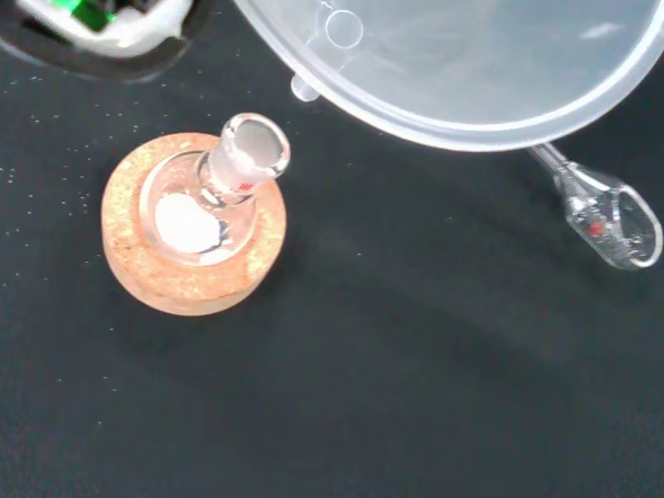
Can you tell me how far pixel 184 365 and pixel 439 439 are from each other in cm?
12.6

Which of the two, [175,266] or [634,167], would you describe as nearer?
[175,266]

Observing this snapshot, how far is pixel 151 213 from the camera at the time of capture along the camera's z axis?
0.281 meters

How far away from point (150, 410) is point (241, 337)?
5.1 cm

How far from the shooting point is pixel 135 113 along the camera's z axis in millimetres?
340

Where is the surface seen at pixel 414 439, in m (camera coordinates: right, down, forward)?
(0.039, 0.091, 0.328)

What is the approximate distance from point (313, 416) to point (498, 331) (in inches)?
4.32

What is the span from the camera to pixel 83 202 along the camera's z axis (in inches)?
12.52

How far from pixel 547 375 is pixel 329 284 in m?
0.124

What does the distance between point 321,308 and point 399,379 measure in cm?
5.1

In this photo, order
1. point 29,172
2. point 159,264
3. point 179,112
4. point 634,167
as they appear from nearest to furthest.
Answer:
point 159,264
point 29,172
point 179,112
point 634,167

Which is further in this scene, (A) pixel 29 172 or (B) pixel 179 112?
(B) pixel 179 112

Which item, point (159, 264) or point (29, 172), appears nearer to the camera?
point (159, 264)

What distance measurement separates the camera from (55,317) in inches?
11.73

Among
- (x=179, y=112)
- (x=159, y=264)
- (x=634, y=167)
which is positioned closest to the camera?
(x=159, y=264)

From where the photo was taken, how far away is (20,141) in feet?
1.046

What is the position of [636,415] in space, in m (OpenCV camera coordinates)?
(0.160, 0.088, 0.368)

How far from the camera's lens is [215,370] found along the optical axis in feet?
1.019

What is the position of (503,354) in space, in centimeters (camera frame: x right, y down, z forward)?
(8.8, 5.4, 35.7)

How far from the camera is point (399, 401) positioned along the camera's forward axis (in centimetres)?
33.2

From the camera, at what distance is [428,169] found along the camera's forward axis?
38.1 centimetres

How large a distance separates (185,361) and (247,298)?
0.041 metres

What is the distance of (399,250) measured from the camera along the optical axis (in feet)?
1.176
